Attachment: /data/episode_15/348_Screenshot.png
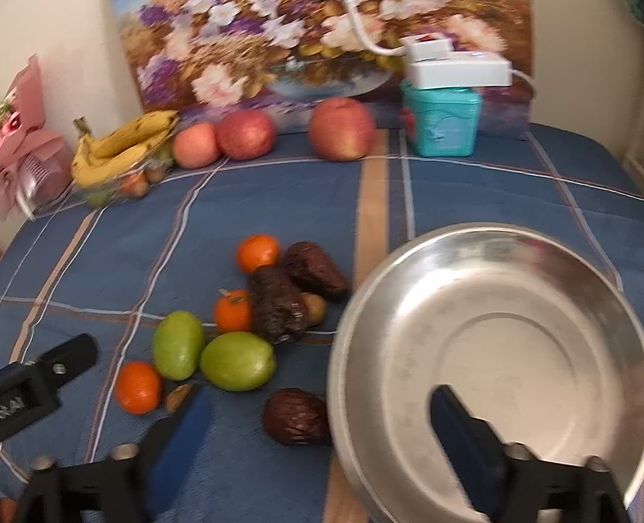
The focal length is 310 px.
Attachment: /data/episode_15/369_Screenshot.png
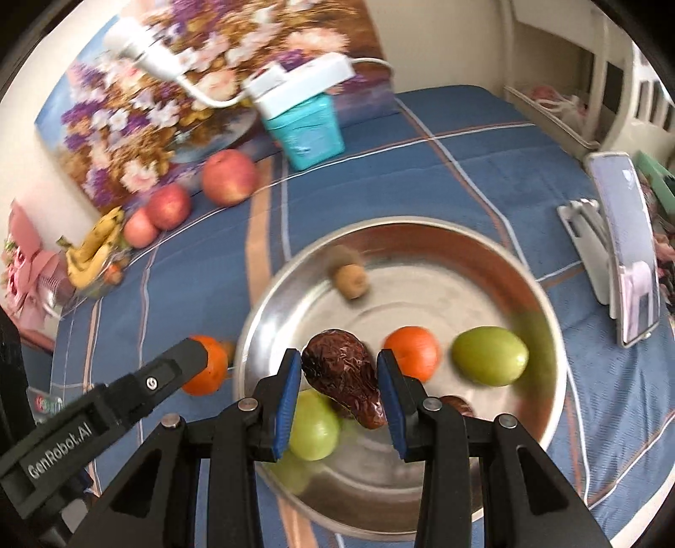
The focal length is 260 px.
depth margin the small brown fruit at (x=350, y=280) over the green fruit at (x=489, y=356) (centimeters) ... 6.4
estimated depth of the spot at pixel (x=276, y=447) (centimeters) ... 6.5
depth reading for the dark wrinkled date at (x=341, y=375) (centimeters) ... 12.6
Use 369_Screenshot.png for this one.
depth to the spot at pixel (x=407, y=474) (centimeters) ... 14.1
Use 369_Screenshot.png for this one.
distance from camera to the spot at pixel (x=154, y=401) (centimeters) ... 7.3
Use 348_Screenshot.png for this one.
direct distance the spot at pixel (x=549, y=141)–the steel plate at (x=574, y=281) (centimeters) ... 29.9
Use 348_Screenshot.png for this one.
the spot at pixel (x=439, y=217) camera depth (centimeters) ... 25.8
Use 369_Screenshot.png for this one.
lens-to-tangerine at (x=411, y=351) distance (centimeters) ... 14.9
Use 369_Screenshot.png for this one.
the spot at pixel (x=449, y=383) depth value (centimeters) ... 16.2
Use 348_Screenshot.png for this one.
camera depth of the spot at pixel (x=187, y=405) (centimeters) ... 8.4
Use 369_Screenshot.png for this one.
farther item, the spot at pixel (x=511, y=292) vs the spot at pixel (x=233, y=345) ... spot at pixel (x=233, y=345)
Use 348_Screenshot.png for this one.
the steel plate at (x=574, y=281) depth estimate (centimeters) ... 18.3
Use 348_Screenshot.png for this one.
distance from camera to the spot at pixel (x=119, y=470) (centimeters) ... 5.2
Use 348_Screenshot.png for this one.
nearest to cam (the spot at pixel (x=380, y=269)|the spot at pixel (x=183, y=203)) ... spot at pixel (x=380, y=269)
